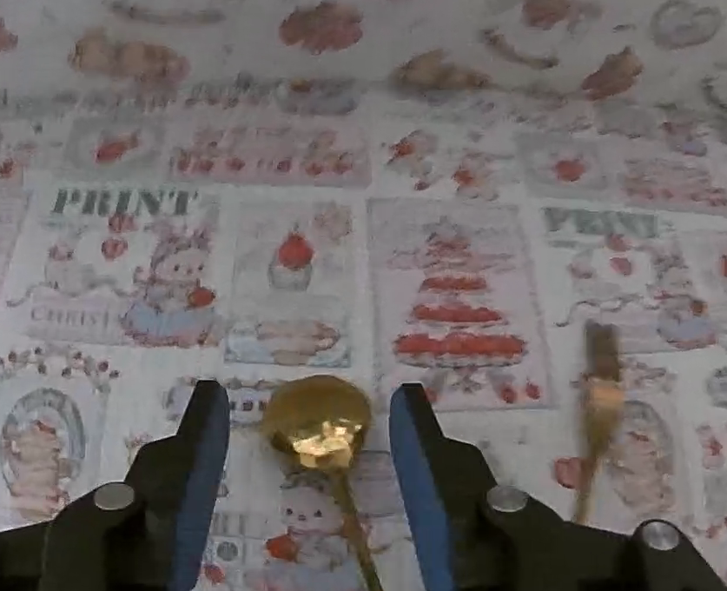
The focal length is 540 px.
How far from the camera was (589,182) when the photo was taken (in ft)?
0.64

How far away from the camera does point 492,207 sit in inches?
7.14

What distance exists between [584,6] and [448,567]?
193 mm

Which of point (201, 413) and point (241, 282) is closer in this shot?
point (201, 413)

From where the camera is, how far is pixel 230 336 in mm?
148

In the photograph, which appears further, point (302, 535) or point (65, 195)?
point (65, 195)

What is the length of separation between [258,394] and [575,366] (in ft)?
0.31

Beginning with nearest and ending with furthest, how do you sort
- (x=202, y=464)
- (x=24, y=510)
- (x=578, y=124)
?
1. (x=202, y=464)
2. (x=24, y=510)
3. (x=578, y=124)

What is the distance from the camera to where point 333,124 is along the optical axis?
192 millimetres

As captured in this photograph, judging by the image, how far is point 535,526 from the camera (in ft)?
0.24

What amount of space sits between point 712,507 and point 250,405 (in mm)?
150

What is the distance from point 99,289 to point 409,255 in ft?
0.32

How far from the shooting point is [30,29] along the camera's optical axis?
0.14m

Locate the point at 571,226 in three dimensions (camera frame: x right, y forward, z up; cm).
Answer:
(7.5, 18.2, 2.4)

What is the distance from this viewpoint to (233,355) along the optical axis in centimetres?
14.6

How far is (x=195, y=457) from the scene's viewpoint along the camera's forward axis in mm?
84

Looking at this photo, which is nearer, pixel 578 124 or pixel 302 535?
pixel 302 535

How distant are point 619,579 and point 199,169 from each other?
0.557 ft

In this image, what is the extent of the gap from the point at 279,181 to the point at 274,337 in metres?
0.06

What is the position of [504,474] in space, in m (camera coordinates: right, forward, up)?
(0.039, 0.138, -0.049)

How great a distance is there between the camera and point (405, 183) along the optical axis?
0.597ft

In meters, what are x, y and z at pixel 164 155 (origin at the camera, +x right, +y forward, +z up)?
(-0.071, 0.177, 0.050)

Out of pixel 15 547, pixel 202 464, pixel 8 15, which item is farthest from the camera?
pixel 8 15
